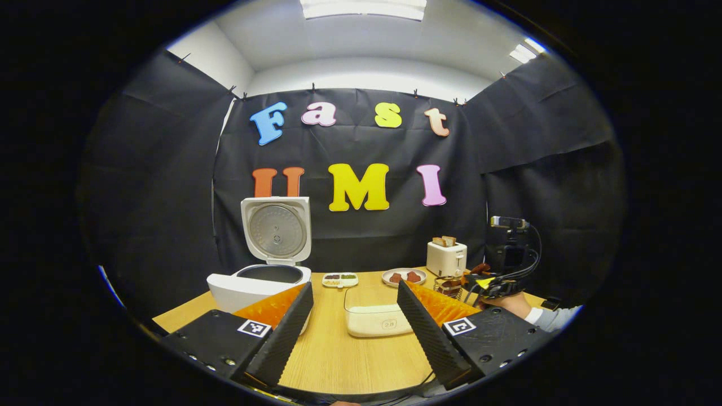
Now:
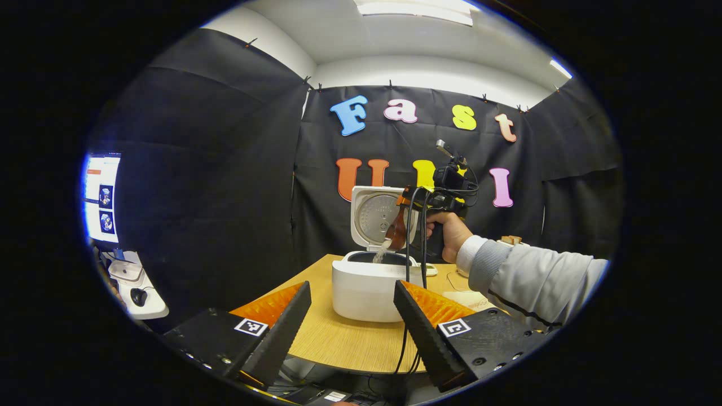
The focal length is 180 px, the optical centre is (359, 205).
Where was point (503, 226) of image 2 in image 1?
[437, 227]
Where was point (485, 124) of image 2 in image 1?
[413, 120]
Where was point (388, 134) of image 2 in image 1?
[305, 140]
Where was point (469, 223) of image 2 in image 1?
[394, 225]
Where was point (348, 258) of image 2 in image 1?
[239, 273]
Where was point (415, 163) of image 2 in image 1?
[331, 168]
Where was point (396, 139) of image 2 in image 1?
[312, 144]
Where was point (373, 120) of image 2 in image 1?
[290, 126]
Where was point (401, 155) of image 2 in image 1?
[317, 161]
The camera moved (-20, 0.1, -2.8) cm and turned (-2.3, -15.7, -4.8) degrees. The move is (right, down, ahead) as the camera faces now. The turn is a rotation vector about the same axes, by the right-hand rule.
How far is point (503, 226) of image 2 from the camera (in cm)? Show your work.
Match in image 1: (437, 227)
Lens distortion: too large to triangulate
Depth ~ 86.2 cm
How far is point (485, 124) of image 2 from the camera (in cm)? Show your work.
Match in image 1: (413, 120)
Lens distortion: too large to triangulate
Depth ~ 91.4 cm
